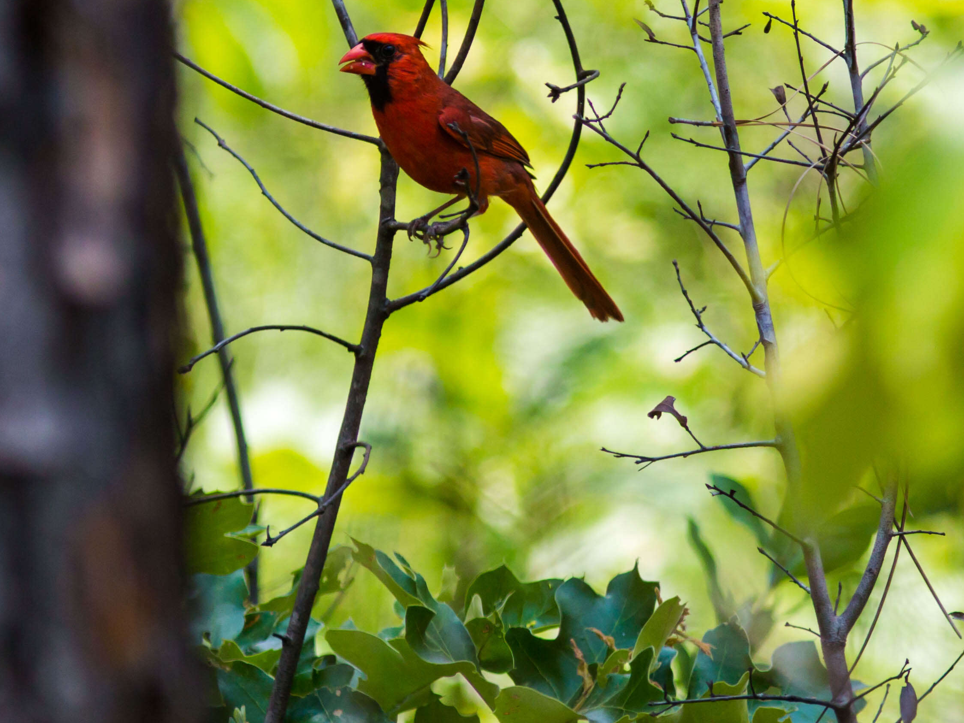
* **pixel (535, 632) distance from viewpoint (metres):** 1.324
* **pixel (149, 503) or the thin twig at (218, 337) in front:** pixel (149, 503)
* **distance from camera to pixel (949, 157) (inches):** 28.1
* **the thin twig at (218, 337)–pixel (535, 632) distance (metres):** 0.294
